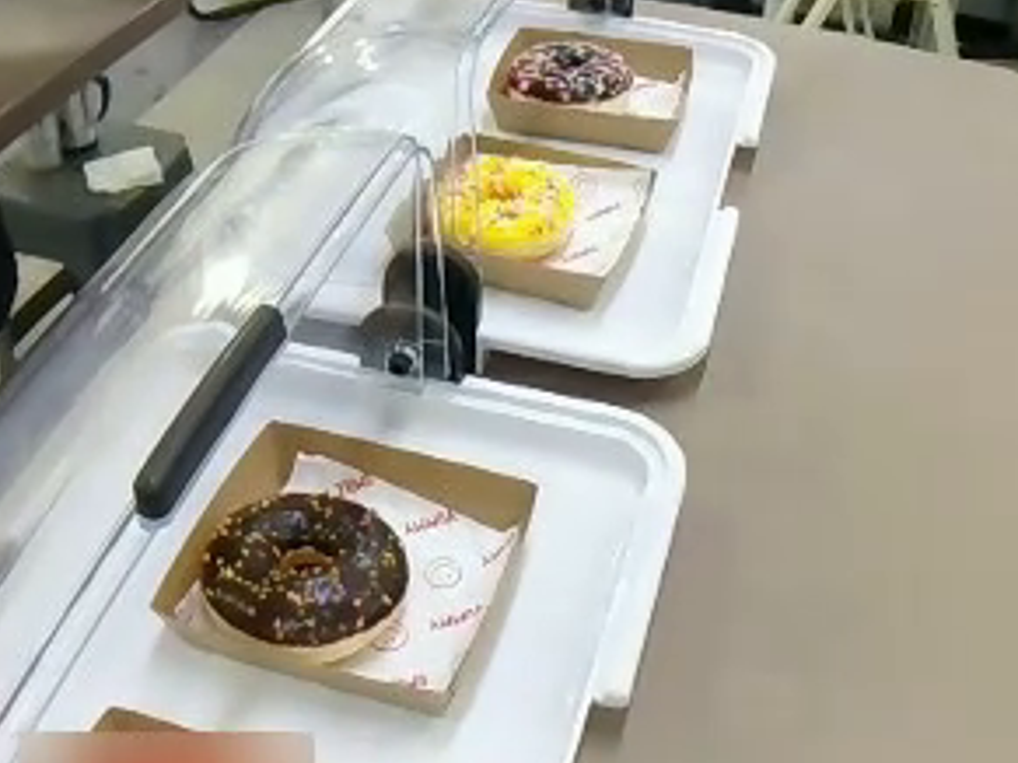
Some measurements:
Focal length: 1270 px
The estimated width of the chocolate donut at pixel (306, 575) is 91 mm.
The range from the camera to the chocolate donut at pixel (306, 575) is 542 mm.
